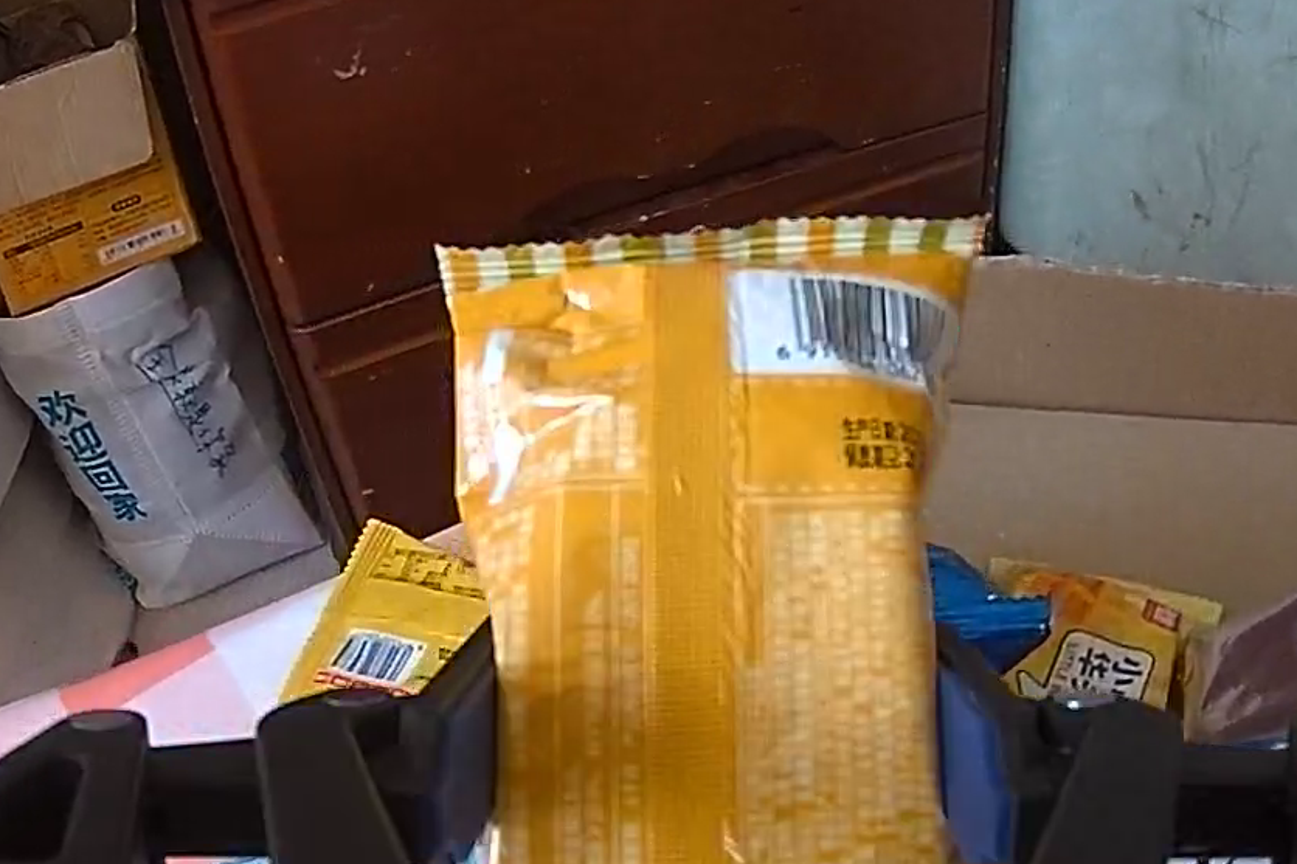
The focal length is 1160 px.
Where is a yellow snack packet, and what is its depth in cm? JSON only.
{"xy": [708, 573], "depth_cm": 13.1}
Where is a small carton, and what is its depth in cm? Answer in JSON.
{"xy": [56, 169], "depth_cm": 54.3}
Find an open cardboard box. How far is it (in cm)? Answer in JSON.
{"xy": [1204, 363], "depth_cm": 36.4}
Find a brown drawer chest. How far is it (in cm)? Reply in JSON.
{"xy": [615, 61], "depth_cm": 54.3}
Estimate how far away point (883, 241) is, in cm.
15.7
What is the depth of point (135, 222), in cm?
59.9
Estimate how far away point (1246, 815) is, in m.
0.084
